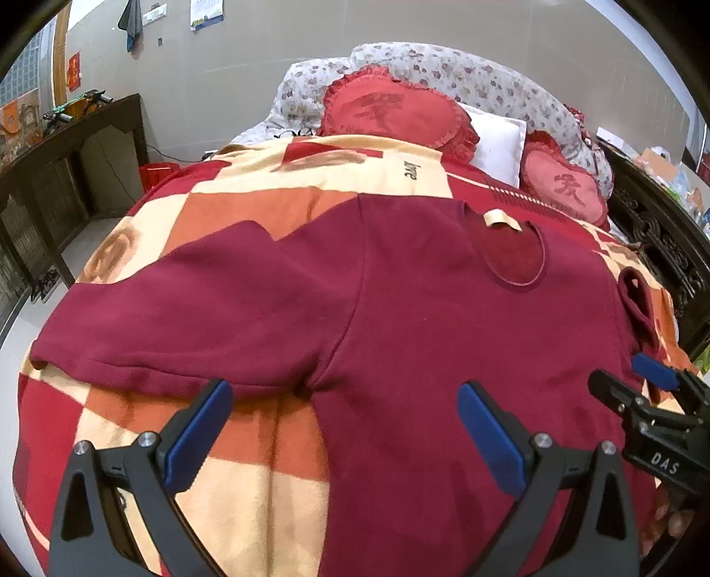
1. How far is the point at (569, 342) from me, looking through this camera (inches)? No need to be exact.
About 8 inches.
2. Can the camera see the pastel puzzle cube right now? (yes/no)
no
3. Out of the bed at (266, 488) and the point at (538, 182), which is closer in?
The bed at (266, 488) is the nearer one.
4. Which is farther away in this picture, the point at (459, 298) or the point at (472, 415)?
The point at (459, 298) is further away.
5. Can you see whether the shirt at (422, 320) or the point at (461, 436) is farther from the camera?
The shirt at (422, 320).
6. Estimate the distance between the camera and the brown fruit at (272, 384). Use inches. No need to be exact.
The camera can't see the brown fruit from here.
